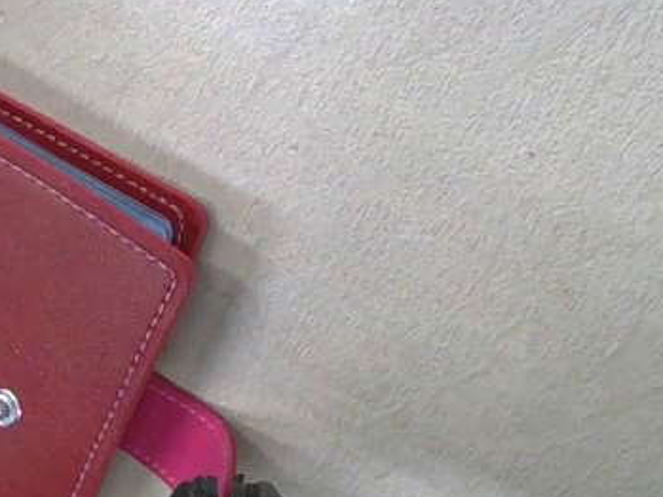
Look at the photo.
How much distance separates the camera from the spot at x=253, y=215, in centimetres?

16.7 cm

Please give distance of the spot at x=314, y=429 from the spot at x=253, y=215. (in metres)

0.047 m

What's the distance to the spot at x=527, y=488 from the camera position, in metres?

0.165 m

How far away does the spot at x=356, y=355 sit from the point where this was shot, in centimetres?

16.8 cm

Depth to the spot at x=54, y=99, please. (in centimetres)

17.3 cm

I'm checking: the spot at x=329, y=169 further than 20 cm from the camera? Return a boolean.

false

